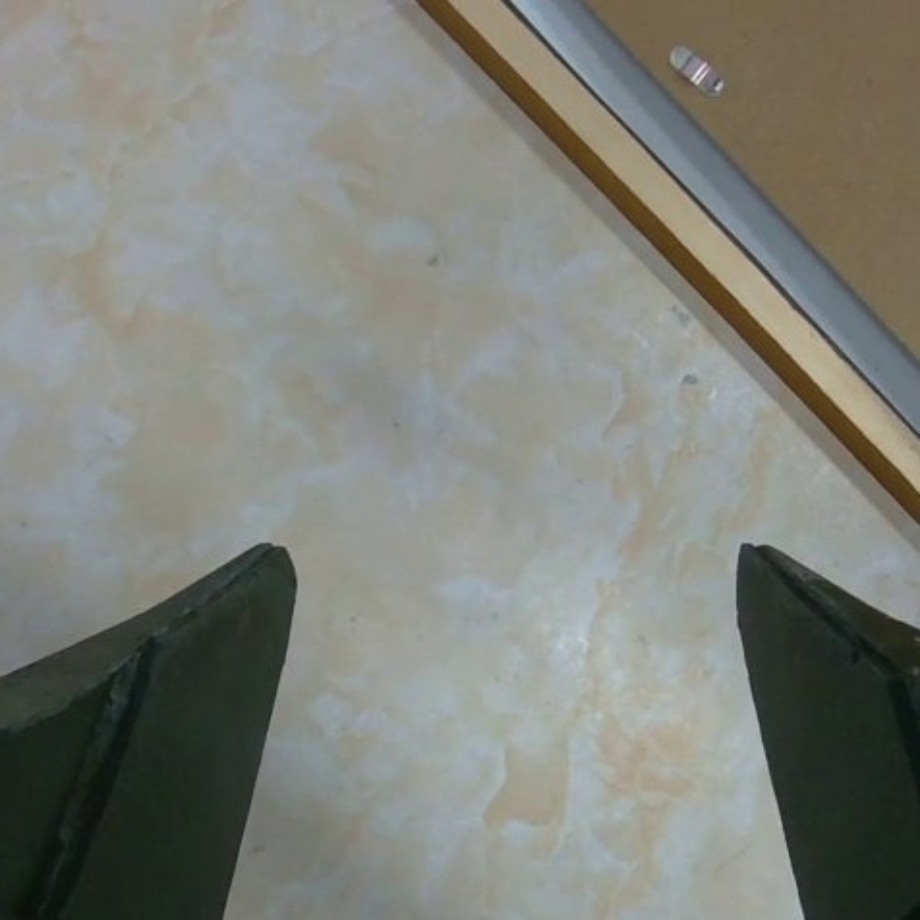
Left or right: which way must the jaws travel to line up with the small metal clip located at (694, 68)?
right
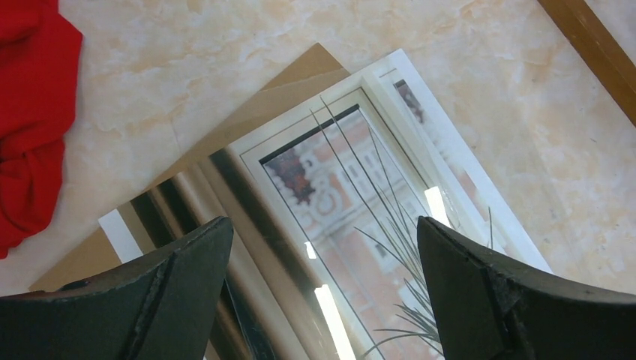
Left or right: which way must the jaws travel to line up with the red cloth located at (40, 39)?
left
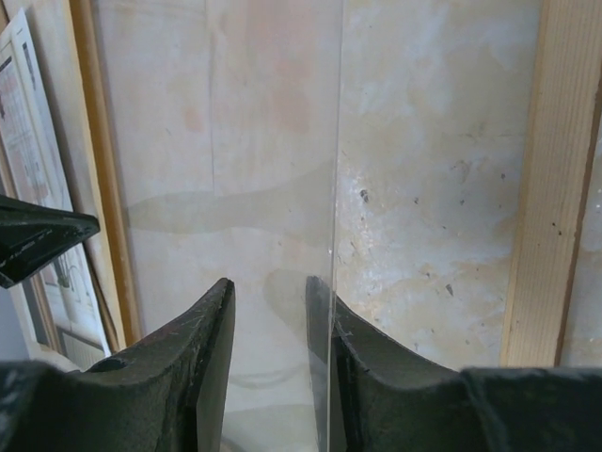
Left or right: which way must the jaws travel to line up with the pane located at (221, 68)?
left
